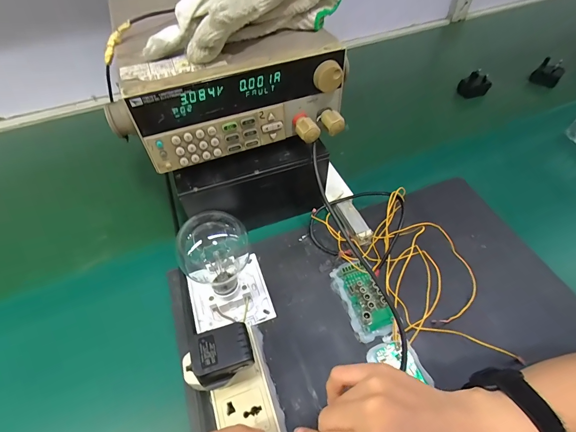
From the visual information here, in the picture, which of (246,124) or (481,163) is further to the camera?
(481,163)

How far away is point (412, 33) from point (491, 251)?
63.8cm

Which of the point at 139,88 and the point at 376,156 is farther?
the point at 376,156

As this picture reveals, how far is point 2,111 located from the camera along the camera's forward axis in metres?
1.097

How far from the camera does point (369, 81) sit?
3.094 feet

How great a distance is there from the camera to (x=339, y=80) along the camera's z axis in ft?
1.047

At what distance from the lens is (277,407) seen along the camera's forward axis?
304 millimetres

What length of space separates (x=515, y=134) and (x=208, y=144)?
57.1 cm

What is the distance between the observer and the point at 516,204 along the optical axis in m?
0.630

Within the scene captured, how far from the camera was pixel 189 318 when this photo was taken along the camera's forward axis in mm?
357

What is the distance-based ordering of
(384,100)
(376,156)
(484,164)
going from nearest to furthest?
(484,164) → (384,100) → (376,156)

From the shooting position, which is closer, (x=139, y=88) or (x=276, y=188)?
(x=139, y=88)

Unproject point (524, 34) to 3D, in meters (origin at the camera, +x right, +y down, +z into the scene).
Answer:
(0.598, -0.459, 0.796)

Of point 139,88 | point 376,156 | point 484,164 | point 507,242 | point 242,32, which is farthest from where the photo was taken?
point 376,156

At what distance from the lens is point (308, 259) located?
1.326ft

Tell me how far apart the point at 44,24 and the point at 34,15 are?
3.6cm

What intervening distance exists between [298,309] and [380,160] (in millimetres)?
762

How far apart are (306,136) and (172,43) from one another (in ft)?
0.500

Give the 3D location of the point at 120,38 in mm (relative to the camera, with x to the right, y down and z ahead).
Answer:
(-172, -182, 323)

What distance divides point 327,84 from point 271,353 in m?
0.287

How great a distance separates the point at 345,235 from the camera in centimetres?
40.5

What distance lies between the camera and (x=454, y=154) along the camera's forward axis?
763 millimetres

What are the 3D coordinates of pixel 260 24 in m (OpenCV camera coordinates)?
(-0.028, -0.192, 0.315)
